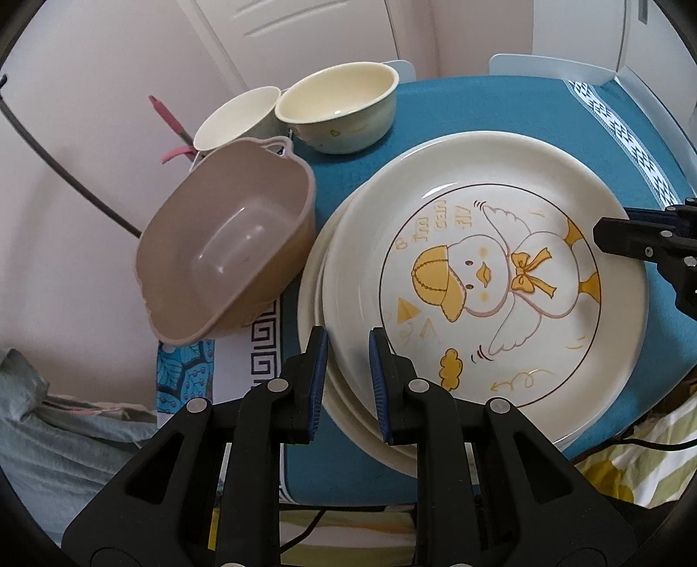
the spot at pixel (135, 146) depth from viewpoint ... 0.493 m
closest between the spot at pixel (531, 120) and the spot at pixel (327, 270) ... The spot at pixel (327, 270)
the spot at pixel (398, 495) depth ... 0.107 m
